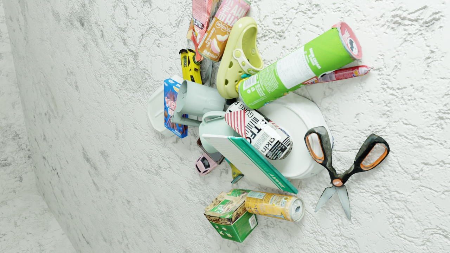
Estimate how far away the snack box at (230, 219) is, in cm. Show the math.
Edge pixels: (237, 188), (237, 242)
Physical span ~ 14.5 cm
Span in the image = 242 - 188 = 54 px
Focal length ~ 320 px
Distance = focal length * physical span / span in the image = 320 * 14.5 / 54 = 85.9 cm
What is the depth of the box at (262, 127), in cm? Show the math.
Edge pixels: (229, 106), (288, 155)
Physical span ~ 16.6 cm
Span in the image = sqrt((288 - 229)**2 + (155 - 106)**2) = 77 px
Distance = focal length * physical span / span in the image = 320 * 16.6 / 77 = 69.0 cm
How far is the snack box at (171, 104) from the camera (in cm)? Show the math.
Edge pixels: (174, 80), (176, 135)
Physical span ~ 15.8 cm
Span in the image = sqrt((176 - 174)**2 + (135 - 80)**2) = 55 px
Distance = focal length * physical span / span in the image = 320 * 15.8 / 55 = 91.9 cm
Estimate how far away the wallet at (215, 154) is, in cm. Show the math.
Edge pixels: (212, 116), (217, 164)
Physical span ~ 13.1 cm
Span in the image = sqrt((217 - 212)**2 + (164 - 116)**2) = 48 px
Distance = focal length * physical span / span in the image = 320 * 13.1 / 48 = 87.3 cm
